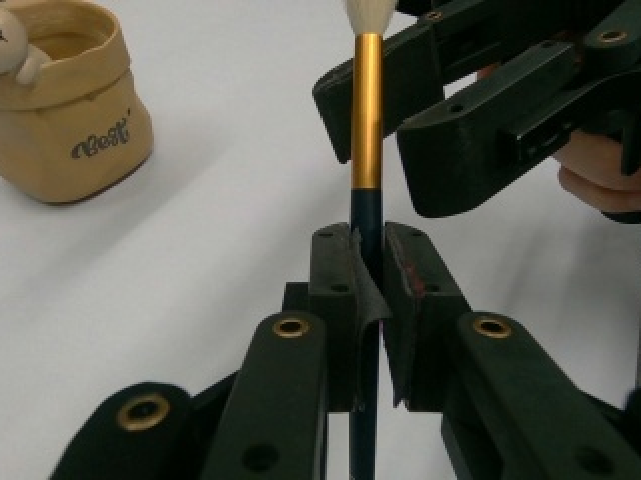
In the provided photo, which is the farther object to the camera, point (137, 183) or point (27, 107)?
point (137, 183)

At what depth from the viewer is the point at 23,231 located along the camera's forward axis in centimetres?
23.0

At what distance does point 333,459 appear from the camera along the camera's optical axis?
17.1cm

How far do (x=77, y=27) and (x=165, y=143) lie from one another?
0.078 m

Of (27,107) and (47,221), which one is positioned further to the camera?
(47,221)

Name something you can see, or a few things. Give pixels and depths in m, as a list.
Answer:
- brush (365, 151): 0.090 m

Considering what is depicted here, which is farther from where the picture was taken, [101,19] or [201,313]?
[101,19]

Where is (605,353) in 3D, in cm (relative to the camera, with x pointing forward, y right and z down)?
(20.6, 13.7, 5.4)

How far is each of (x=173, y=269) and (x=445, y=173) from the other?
172 millimetres

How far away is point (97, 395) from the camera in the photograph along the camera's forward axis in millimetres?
180

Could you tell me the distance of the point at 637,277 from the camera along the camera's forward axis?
0.236m

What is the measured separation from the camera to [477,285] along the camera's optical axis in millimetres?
228

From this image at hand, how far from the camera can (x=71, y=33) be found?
0.241 m

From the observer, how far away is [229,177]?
0.267 m

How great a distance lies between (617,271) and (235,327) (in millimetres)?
209

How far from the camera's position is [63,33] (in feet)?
0.789

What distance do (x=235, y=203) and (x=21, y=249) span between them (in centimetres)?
11.2

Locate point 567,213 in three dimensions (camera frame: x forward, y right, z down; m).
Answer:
(0.266, 0.153, -0.017)
